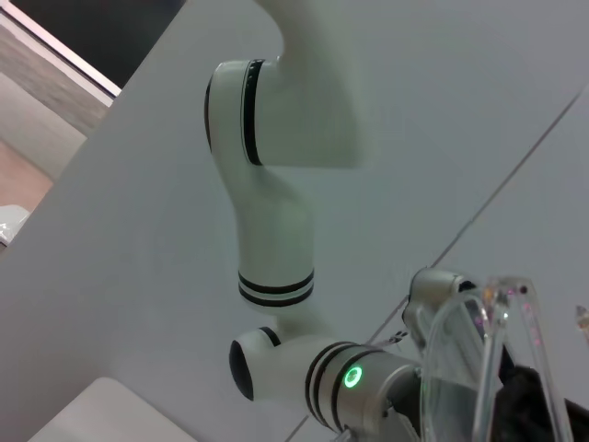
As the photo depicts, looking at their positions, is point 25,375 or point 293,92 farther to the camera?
point 25,375

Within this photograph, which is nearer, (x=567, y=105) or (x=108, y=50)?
(x=567, y=105)

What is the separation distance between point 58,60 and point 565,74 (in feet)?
14.999

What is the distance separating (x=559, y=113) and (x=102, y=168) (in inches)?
20.36

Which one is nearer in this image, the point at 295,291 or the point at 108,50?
the point at 295,291

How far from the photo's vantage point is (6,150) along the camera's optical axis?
3.380 meters

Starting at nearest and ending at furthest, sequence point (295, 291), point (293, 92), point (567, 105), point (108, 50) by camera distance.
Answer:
1. point (293, 92)
2. point (295, 291)
3. point (567, 105)
4. point (108, 50)

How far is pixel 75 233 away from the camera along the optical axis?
2.105 feet

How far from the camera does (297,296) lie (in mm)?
469

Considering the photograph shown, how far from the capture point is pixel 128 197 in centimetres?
63.7

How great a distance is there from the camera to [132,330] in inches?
25.76

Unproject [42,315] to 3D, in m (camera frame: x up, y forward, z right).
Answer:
(-0.108, 0.651, -0.298)

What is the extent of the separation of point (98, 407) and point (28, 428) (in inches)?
5.59

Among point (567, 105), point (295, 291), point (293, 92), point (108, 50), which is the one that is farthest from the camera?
point (108, 50)

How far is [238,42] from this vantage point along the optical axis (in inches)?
24.41

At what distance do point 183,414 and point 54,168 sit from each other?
3204 mm

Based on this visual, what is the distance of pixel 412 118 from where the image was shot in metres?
0.633

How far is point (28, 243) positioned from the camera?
643 millimetres

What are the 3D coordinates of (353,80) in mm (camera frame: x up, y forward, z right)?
(92, 361, 34)

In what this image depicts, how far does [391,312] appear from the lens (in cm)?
66.3

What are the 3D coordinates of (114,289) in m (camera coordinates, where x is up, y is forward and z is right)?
(-0.078, 0.649, -0.215)

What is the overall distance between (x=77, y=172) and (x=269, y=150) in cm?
33.4

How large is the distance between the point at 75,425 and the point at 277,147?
13.89 inches
